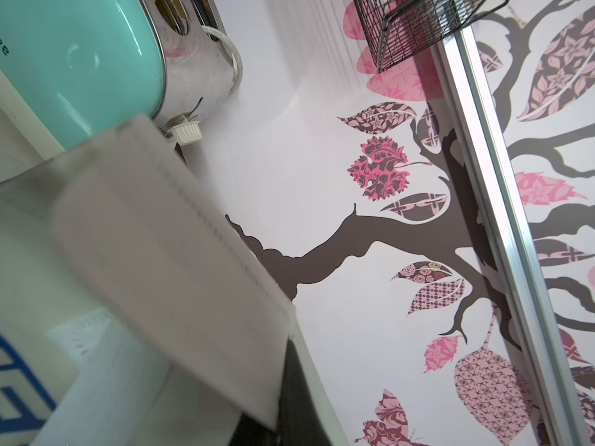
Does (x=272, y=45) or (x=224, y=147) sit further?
(x=224, y=147)

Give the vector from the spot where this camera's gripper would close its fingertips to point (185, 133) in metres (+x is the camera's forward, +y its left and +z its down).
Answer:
(0.185, 0.125, -0.146)

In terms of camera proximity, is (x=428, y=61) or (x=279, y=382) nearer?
(x=279, y=382)

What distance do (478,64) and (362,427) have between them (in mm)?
576

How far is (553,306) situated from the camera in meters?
0.355

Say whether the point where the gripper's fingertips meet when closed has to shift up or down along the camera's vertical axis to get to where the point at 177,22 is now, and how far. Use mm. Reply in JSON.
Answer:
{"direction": "up", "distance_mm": 219}

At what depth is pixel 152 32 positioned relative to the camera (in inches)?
7.39

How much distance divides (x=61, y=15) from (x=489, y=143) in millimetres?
426

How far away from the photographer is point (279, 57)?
0.375 meters

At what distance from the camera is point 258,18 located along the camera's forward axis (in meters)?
0.368

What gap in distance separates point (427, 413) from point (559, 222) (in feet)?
1.118

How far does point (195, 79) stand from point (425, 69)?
281mm

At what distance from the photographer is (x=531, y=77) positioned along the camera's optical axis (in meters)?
0.297

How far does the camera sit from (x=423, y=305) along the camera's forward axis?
41.0 cm

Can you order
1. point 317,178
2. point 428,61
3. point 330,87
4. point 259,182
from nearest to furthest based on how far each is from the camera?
point 428,61 → point 330,87 → point 317,178 → point 259,182

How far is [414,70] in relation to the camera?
1.080 ft

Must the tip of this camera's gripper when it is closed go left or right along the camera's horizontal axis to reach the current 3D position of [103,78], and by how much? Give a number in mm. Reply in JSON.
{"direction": "left", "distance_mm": 156}

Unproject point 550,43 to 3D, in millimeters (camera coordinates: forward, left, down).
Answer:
(285, -267, -178)

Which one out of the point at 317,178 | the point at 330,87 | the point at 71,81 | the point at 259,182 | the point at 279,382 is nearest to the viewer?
the point at 279,382

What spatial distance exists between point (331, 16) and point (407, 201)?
0.262 metres

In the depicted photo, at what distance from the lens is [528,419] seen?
40.6cm

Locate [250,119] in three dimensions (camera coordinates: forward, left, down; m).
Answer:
(0.414, 0.081, -0.164)

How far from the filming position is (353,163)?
38.5 cm

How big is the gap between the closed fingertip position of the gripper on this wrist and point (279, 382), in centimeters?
2.4

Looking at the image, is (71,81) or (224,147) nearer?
(71,81)

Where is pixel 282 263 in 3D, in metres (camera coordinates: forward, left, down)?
(0.469, 0.032, 0.069)

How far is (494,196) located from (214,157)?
41.6 centimetres
